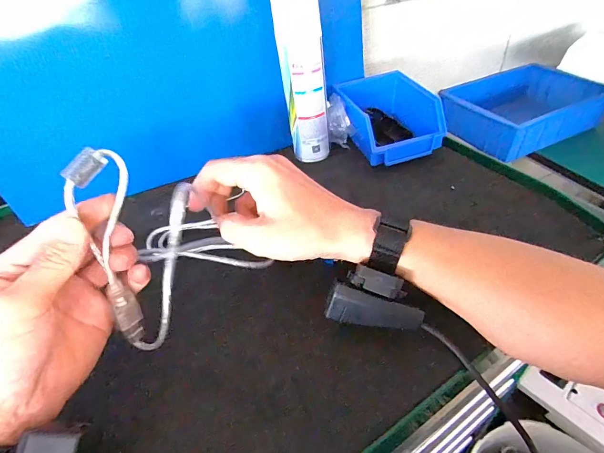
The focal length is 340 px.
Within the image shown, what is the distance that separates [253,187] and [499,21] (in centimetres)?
74.3

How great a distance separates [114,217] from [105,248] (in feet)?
0.069

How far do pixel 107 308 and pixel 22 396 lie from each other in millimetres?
68

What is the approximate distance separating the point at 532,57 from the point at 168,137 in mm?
741

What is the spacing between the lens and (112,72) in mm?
468

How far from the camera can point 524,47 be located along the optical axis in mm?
757

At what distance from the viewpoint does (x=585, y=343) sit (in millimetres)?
208

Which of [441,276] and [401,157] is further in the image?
[401,157]

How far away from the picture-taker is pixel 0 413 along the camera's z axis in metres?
0.191

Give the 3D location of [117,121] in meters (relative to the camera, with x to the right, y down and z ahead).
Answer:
(-0.251, -0.145, 0.490)

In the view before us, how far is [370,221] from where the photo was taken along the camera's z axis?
0.830 ft

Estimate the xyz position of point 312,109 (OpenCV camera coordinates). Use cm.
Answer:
(1.6, -14.7, 43.1)

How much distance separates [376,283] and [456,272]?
0.057 m

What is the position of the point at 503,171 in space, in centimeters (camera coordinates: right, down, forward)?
(24.8, -6.7, 40.1)

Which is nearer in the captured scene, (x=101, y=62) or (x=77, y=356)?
(x=77, y=356)

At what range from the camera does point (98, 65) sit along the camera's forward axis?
0.457 m

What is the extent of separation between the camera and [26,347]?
19.6cm

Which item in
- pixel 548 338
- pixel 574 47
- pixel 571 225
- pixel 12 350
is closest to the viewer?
pixel 12 350

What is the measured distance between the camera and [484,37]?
69.9 centimetres

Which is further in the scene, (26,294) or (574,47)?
(574,47)

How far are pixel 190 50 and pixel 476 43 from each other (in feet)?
1.914

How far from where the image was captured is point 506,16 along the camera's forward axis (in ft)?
2.305

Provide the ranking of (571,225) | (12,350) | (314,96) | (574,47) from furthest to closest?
1. (574,47)
2. (314,96)
3. (571,225)
4. (12,350)
